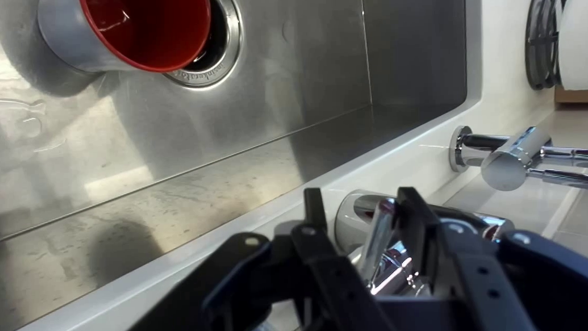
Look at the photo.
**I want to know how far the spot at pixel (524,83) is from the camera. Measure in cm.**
59.0

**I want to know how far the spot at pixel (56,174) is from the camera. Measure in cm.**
30.1

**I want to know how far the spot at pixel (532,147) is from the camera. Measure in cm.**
37.2

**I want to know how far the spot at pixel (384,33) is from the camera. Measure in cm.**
54.9

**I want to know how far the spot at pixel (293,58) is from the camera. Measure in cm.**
47.2

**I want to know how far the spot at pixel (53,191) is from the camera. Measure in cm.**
30.0

